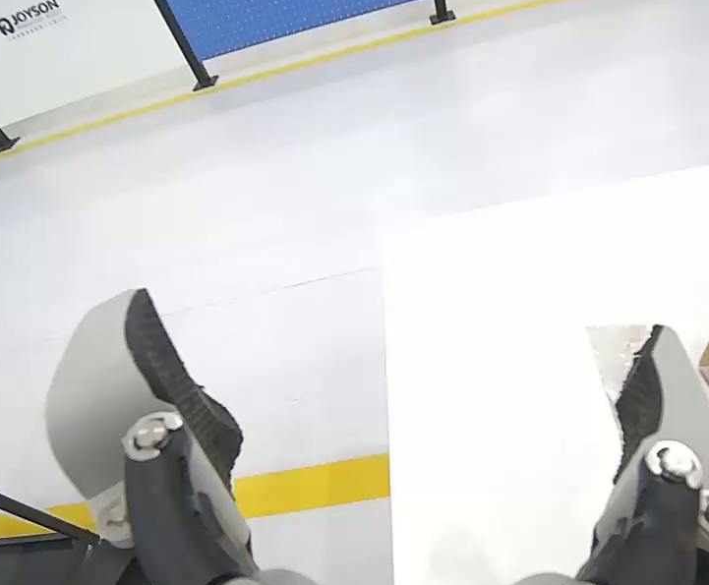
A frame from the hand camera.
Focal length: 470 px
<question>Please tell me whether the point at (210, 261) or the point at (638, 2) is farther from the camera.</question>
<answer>the point at (638, 2)</answer>
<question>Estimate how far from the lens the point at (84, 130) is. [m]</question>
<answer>2.89 metres</answer>
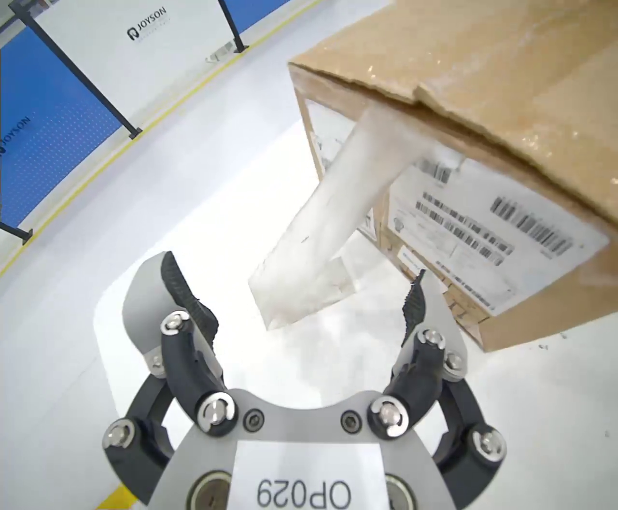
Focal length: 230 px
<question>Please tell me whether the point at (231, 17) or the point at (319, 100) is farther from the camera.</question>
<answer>the point at (231, 17)</answer>
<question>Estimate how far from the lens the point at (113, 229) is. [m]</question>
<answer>1.55 metres</answer>
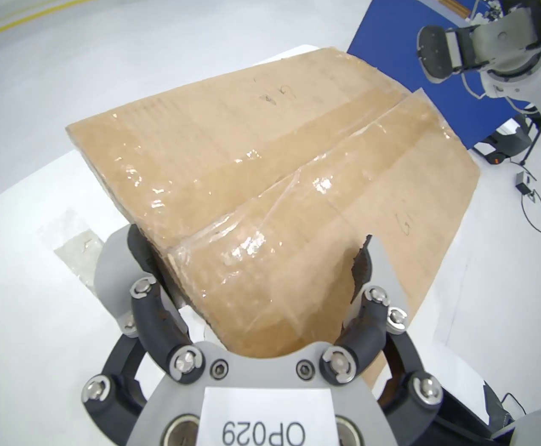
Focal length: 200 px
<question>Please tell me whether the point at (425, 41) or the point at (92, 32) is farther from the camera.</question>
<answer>the point at (92, 32)</answer>
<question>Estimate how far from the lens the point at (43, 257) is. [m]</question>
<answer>0.63 metres</answer>
